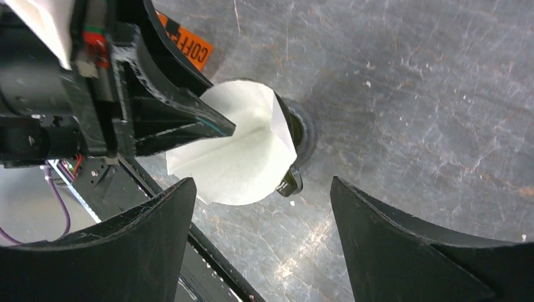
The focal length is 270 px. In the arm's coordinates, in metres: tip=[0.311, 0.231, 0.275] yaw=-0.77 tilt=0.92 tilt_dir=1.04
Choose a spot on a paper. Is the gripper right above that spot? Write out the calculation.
Paper: at (238, 165)
Spot straight below the gripper: (288, 173)
Error right in the image ≈ -0.043 m
Error up in the image ≈ 0.006 m
Image right, in the arm's axes = (cos(yaw), sin(yaw)) = (cos(-0.77), sin(-0.77)) = (0.718, -0.696)
Image up, in the arm's axes = (-sin(yaw), cos(yaw)) = (0.696, 0.718)
Move = error right * image right + error up * image up = -0.043 * (0.718, -0.696) + 0.006 * (0.696, 0.718) = (-0.027, 0.034) m
New position = tip + move = (0.311, 0.231) + (-0.027, 0.034) = (0.284, 0.265) m
Distance to move = sqrt((-0.027)^2 + 0.034^2) = 0.043 m
Lined up (within 0.02 m)? 0.043 >= 0.02, so no
